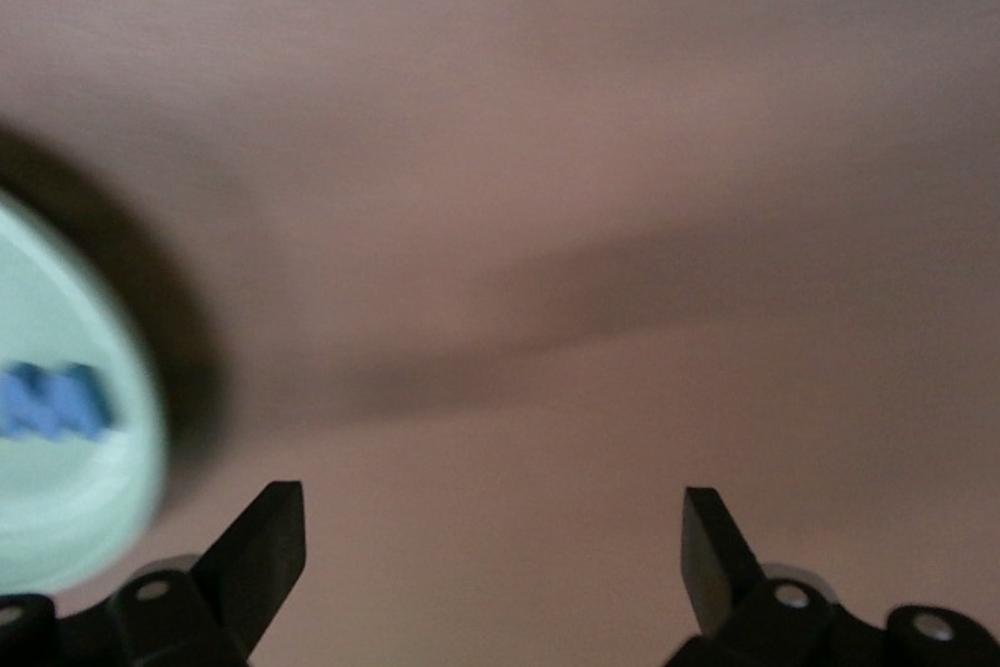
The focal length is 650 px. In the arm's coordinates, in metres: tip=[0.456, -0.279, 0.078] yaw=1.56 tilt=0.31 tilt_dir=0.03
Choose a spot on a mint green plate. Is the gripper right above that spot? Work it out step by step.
Mint green plate: at (78, 496)
Where the gripper would land: (504, 353)
Offset right in the picture ≈ -0.173 m
Offset up in the picture ≈ -0.058 m
Picture right, in the arm's axes = (cos(yaw), sin(yaw)) = (cos(1.56), sin(1.56)) = (0.011, 1.000)
Picture up, in the arm's axes = (-sin(yaw), cos(yaw)) = (-1.000, 0.011)
Move = offset right × picture right + offset up × picture up = -0.173 × (0.011, 1.000) + (-0.058) × (-1.000, 0.011) = (0.056, -0.174) m
New position = tip + move = (0.456, -0.279) + (0.056, -0.174) = (0.512, -0.453) m
Length of the move = √(0.056² + (-0.174)²) = 0.183 m
Lined up (within 0.02 m)? 0.183 ≥ 0.02, so no
